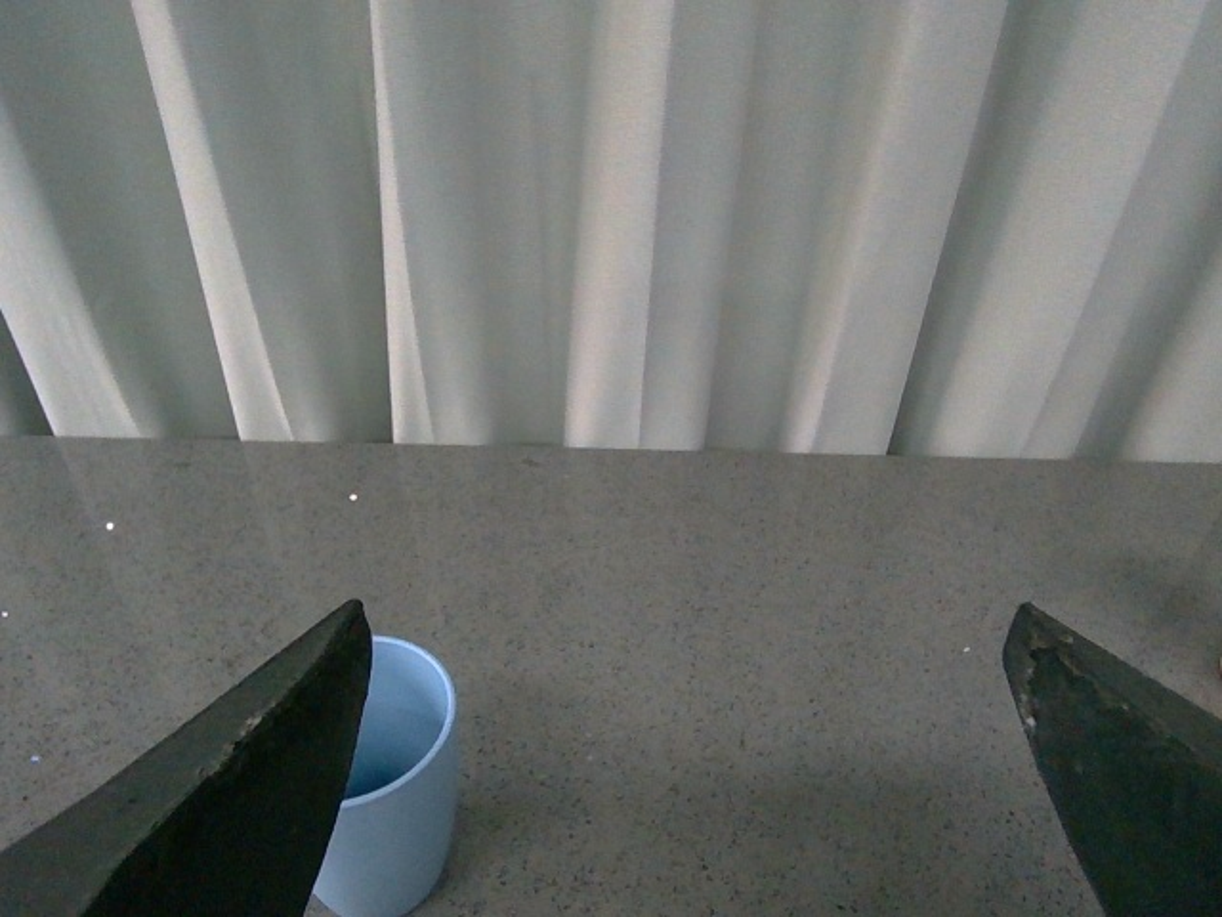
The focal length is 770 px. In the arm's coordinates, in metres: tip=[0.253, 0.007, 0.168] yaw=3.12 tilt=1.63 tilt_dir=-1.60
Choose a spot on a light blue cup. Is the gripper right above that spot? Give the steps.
Light blue cup: pixel (388, 849)
Spot straight below the gripper: below the image
Offset right in the image ≈ -0.085 m
Offset up in the image ≈ 0.108 m
Image right, in the arm's axes = (cos(yaw), sin(yaw)) = (cos(3.12), sin(3.12)) = (-1.000, 0.022)
Image up, in the arm's axes = (-sin(yaw), cos(yaw)) = (-0.022, -1.000)
Move = offset right × image right + offset up × image up = -0.085 × (-1.000, 0.022) + 0.108 × (-0.022, -1.000) = (0.083, -0.110) m
New position = tip + move = (0.253, 0.007) + (0.083, -0.110) = (0.336, -0.103) m
Length of the move = √(0.083² + (-0.110)²) = 0.138 m
Lined up (within 0.02 m)? 0.138 ≥ 0.02, so no
